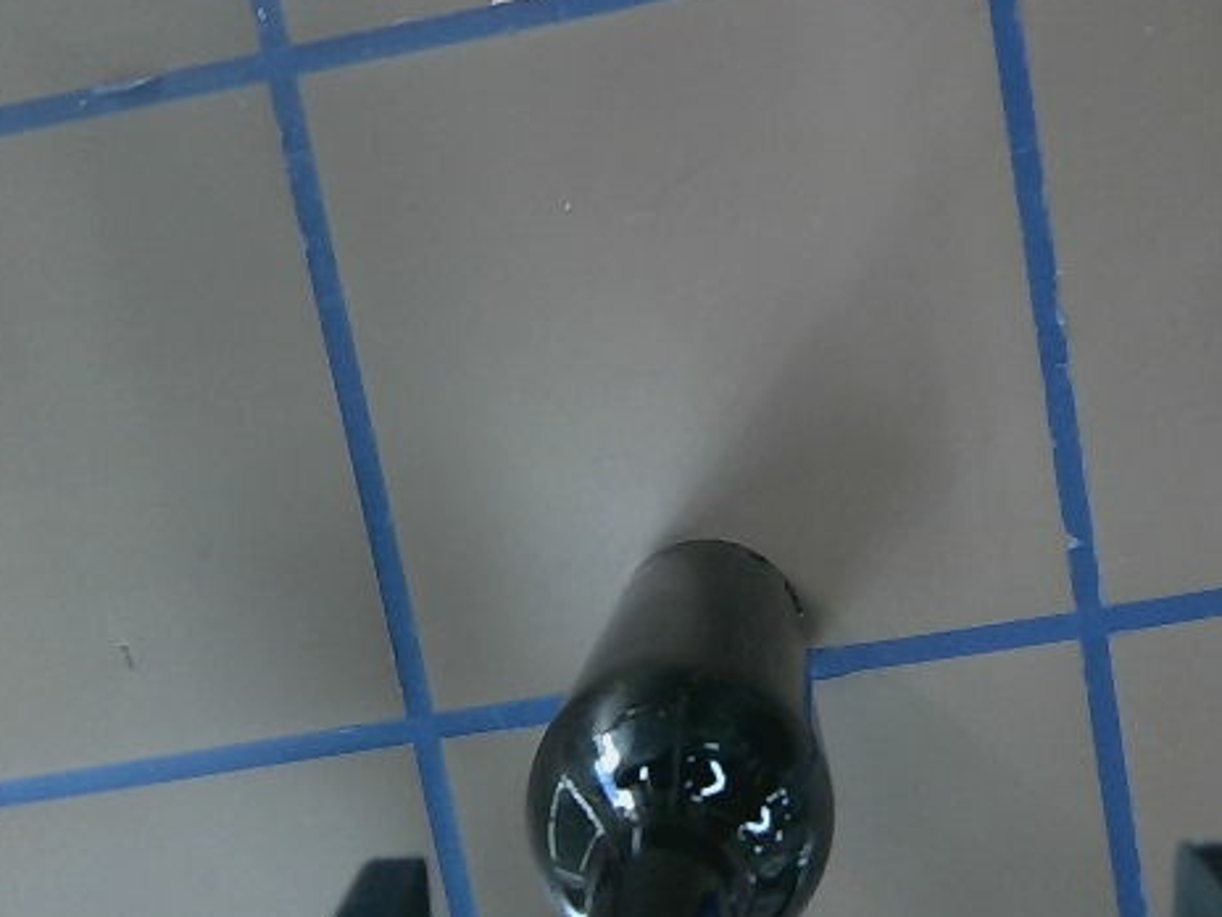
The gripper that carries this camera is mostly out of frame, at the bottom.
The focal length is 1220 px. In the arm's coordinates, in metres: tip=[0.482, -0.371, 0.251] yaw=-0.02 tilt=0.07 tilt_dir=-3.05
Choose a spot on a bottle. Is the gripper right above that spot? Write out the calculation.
Bottle: at (678, 783)
Where the gripper would land: (796, 519)
Error right in the image ≈ -0.025 m
Error up in the image ≈ -0.022 m
Image right, in the arm's axes = (cos(yaw), sin(yaw)) = (cos(-0.02), sin(-0.02)) = (1.000, -0.020)
Image up, in the arm's axes = (-sin(yaw), cos(yaw)) = (0.020, 1.000)
Move = error right × image right + error up × image up = -0.025 × (1.000, -0.020) + (-0.022) × (0.020, 1.000) = (-0.025, -0.021) m
Target = tip + move = (0.482, -0.371) + (-0.025, -0.021) = (0.457, -0.392) m
Length of the move = √((-0.025)² + (-0.021)²) = 0.033 m
Lined up (within 0.02 m)? 0.033 ≥ 0.02, so no
